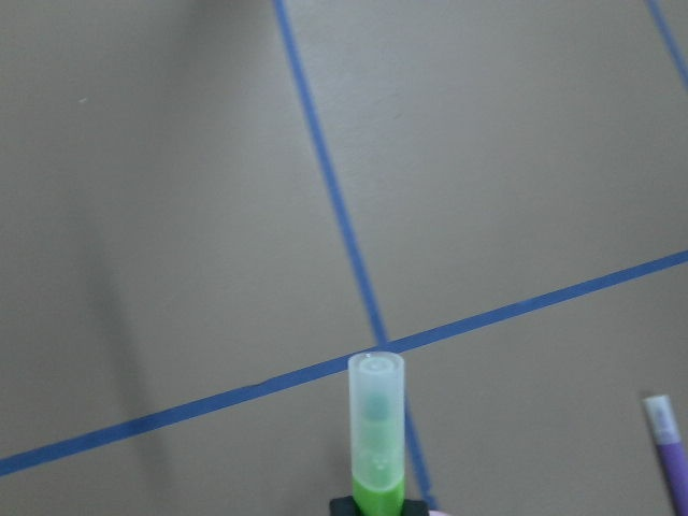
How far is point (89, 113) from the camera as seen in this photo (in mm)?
367

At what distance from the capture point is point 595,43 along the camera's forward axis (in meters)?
0.463

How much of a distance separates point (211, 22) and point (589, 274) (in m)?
0.369

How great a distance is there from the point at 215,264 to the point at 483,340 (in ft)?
0.682

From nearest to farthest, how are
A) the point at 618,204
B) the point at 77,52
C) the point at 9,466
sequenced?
the point at 9,466 < the point at 77,52 < the point at 618,204

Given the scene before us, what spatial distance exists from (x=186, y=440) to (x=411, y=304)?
18.3cm

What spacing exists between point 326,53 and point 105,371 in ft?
0.967

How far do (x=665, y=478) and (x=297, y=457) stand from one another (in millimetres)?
285

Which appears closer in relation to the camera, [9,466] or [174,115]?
[9,466]

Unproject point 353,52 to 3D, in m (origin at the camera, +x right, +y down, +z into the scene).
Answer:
(0.008, -0.174, 0.416)

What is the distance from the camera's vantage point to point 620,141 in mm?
445

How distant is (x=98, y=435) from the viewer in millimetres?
321

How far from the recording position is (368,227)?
38.5 cm

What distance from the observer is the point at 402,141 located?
0.406m

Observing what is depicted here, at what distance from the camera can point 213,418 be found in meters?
0.336

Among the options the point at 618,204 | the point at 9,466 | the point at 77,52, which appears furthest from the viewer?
the point at 618,204

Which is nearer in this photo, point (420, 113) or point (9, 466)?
point (9, 466)

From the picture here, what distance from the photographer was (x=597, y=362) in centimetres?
39.3

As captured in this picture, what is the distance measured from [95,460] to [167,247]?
0.146 m

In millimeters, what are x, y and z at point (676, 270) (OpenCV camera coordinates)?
(285, 9, 426)

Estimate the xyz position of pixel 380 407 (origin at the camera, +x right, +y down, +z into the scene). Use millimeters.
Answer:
(11, 45, 153)

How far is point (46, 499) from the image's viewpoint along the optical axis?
0.308 meters
